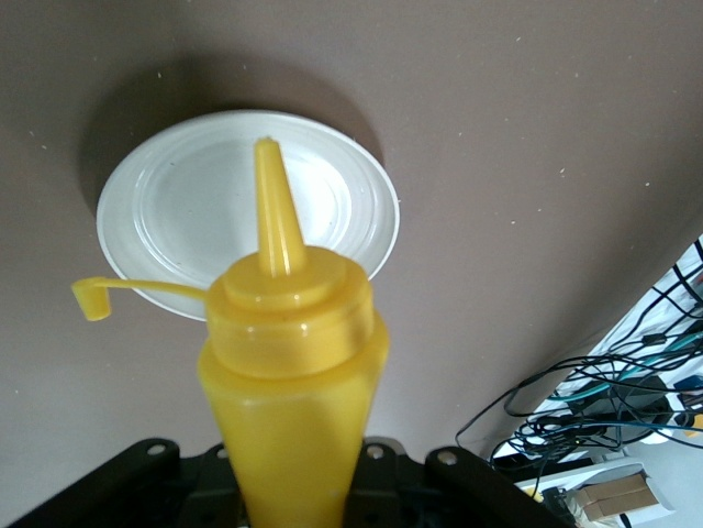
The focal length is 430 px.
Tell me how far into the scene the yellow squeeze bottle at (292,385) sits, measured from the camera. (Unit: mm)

95 millimeters

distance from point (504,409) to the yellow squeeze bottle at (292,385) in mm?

783 millimeters

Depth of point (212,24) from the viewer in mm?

211 millimeters

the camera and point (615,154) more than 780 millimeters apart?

no

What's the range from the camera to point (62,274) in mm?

313 millimeters

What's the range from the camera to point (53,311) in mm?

341 millimeters

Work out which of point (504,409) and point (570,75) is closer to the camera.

point (570,75)

